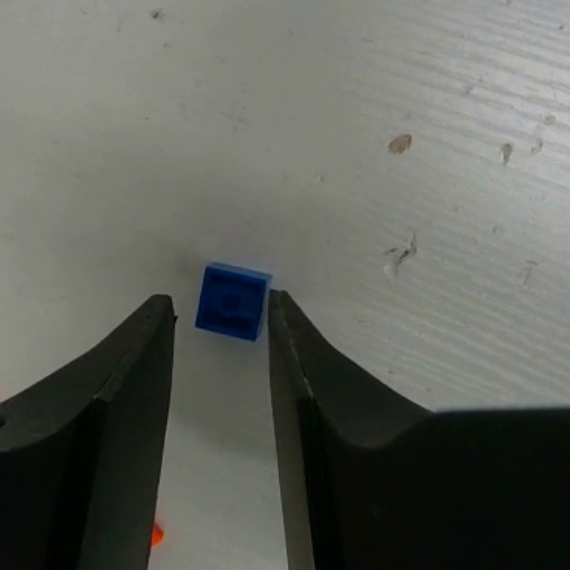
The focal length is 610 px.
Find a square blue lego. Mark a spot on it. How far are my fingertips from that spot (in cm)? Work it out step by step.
Where the fingertips would meet: pixel (220, 306), depth ~ 14.9 cm
Square blue lego: pixel (233, 291), depth ~ 15.5 cm
Ahead = object depth - fingertip depth = 15.5 - 14.9 = 0.6 cm
Right of the fingertips ~ 0.3 cm
Down from the fingertips ~ -0.3 cm
Total distance = sqrt(ahead**2 + right**2 + down**2) = sqrt(0.6**2 + 0.3**2 + (-0.3)**2) = 0.7 cm
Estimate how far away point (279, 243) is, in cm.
15.7
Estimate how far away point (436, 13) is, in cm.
14.5
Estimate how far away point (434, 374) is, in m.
0.151
